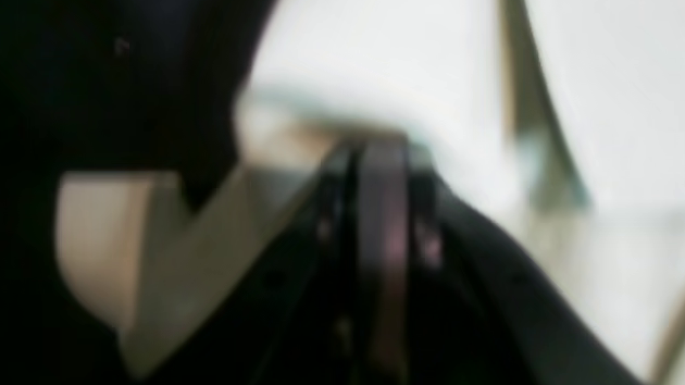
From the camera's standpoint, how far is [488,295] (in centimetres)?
7.7

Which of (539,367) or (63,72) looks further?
(63,72)

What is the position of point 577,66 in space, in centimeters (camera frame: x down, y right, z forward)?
(-2.5, 4.7, 11.6)

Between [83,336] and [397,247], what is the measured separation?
9.2 cm

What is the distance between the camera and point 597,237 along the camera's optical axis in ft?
0.392

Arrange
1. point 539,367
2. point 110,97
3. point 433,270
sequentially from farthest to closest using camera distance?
point 110,97 > point 433,270 > point 539,367

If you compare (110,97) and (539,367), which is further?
(110,97)

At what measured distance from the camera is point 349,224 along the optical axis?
0.318ft

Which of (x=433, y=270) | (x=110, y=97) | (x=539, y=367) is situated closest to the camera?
(x=539, y=367)

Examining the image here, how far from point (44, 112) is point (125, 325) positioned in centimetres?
5.3

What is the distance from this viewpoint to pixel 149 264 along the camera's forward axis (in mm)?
141

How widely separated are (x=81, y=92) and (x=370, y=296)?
3.55 inches

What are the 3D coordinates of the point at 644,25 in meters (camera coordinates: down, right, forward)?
(-0.033, 0.059, 0.115)

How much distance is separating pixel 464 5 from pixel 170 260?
85mm

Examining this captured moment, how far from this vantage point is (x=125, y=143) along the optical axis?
143 mm

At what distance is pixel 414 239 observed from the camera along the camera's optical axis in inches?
3.65

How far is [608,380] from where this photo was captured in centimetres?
6.1

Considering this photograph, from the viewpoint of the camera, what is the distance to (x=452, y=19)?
0.393 feet

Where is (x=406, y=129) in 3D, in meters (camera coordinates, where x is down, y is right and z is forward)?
(-0.012, 0.013, 0.120)

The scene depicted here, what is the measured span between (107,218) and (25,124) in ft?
0.095

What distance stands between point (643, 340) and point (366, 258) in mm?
67

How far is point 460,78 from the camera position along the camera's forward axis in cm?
12.0
